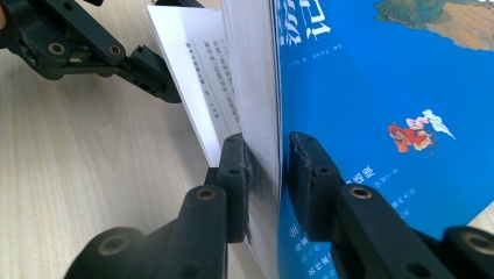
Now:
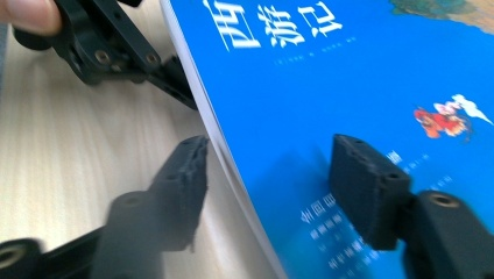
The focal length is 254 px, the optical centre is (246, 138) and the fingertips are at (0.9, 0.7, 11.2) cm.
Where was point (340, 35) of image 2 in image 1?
[329, 40]
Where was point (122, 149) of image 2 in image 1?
[118, 160]
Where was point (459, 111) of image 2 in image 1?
[427, 125]
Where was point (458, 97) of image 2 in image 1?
[427, 112]
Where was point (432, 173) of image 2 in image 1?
[398, 187]
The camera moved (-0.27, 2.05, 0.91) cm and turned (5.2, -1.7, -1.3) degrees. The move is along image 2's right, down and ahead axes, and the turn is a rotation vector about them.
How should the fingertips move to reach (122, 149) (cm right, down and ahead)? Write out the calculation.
Same point in image 1: (118, 160)
Lens distortion: small
Without the rotation = (118, 160) rotated by (-5.2, 1.7, 1.3) degrees = (125, 180)
Shift in y = 180 - 149 = 31 px
Pixels from centre = 180 - 138 = 42 px
Depth = (focal length * move down - pixels from centre * move ahead) / shift = (254 * 2.05 - 42 * 0.91) / 31 = (520.7 - 38.22) / 31 = 482.48 / 31 = 15.6 cm
Right of the camera = (x - centre x) * depth / focal length = (122 - 246) * 15.6 / 254 = -7.6 cm
Down from the camera = (y - centre y) * depth / focal length = (149 - 138) * 15.6 / 254 = 0.7 cm
From the fingertips = (right, down, depth) - fingertips = (-7.6, 0.7, 15.6) - (0.9, 0.7, 11.2) = (-8.5, 0.0, 4.4) cm
If I closed now, would that point be between the fingertips? no
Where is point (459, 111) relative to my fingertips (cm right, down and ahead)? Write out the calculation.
Same point in image 1: (427, 125)
Lens distortion: small
Without the rotation = (427, 125) rotated by (-5.2, 1.7, 1.3) degrees = (439, 152)
Shift in y = 152 - 111 = 41 px
Pixels from centre = 152 - 138 = 14 px
Depth = (focal length * move down - pixels from centre * move ahead) / shift = (254 * 2.05 - 14 * 0.91) / 41 = (520.7 - 12.74) / 41 = 507.96 / 41 = 12.4 cm
Right of the camera = (x - centre x) * depth / focal length = (459 - 246) * 12.4 / 254 = 10.4 cm
Down from the camera = (y - centre y) * depth / focal length = (111 - 138) * 12.4 / 254 = -1.3 cm
From the fingertips = (right, down, depth) - fingertips = (10.4, -1.3, 12.4) - (0.9, 0.7, 11.2) = (9.5, -2.0, 1.2) cm
If I closed now, would that point be between the fingertips? no
